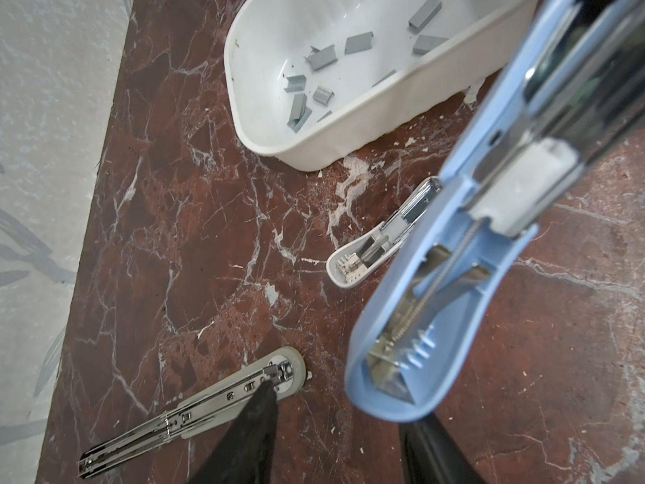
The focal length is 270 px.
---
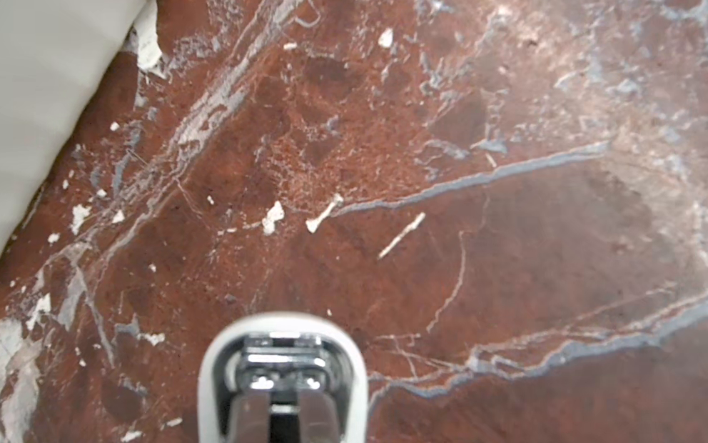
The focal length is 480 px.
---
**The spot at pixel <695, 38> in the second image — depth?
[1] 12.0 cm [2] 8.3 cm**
1

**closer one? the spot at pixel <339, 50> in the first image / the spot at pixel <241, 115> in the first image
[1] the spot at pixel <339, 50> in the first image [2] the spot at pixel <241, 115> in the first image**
2

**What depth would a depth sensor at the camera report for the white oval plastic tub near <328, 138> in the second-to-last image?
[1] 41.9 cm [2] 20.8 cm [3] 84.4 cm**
2

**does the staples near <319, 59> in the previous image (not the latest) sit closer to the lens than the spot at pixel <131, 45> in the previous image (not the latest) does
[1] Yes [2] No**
1

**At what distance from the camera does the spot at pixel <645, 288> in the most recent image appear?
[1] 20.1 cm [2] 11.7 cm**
2

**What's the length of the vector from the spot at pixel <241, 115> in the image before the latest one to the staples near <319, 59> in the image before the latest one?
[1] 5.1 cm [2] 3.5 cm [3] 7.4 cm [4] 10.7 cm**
4

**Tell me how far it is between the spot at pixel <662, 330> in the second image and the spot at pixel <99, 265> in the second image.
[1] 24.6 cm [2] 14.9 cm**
2

